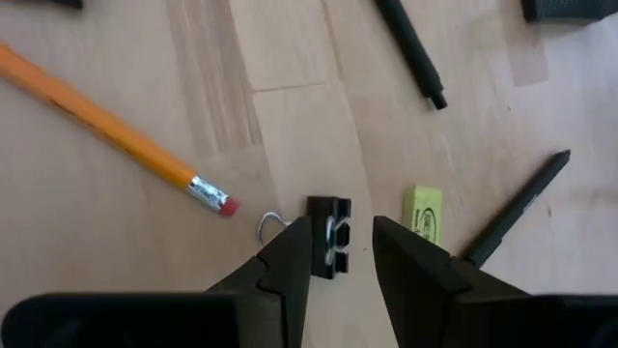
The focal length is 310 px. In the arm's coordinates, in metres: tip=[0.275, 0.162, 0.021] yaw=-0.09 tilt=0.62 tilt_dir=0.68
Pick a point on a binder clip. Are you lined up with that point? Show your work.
Binder clip: at (329, 232)
Where the gripper would land, going straight down: (299, 220)
Error right in the picture ≈ 0.008 m
Error up in the picture ≈ -0.004 m
Picture right, in the arm's axes = (cos(yaw), sin(yaw)) = (cos(-0.09), sin(-0.09)) = (0.996, -0.090)
Picture up, in the arm's axes = (-sin(yaw), cos(yaw)) = (0.090, 0.996)
Move = error right · picture right + error up · picture up = 0.008 · (0.996, -0.090) + (-0.004) · (0.090, 0.996) = (0.008, -0.005) m
Goal = tip + move = (0.275, 0.162) + (0.008, -0.005) = (0.283, 0.157) m
Distance to move = √(0.008² + (-0.005)²) = 0.009 m
Lined up (within 0.02 m)? 0.009 < 0.02, so yes
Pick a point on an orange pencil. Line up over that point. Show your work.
Orange pencil: at (117, 135)
Where the gripper would land, going straight down: (299, 220)
Error right in the picture ≈ -0.070 m
Error up in the picture ≈ 0.031 m
Picture right, in the arm's axes = (cos(yaw), sin(yaw)) = (cos(-0.09), sin(-0.09)) = (0.996, -0.090)
Picture up, in the arm's axes = (-sin(yaw), cos(yaw)) = (0.090, 0.996)
Move = error right · picture right + error up · picture up = -0.070 · (0.996, -0.090) + 0.031 · (0.090, 0.996) = (-0.067, 0.037) m
Goal = tip + move = (0.275, 0.162) + (-0.067, 0.037) = (0.208, 0.199) m
Distance to move = √((-0.067)² + 0.037²) = 0.077 m
Lined up to begin with (within 0.02 m)? 0.077 ≥ 0.02, so no
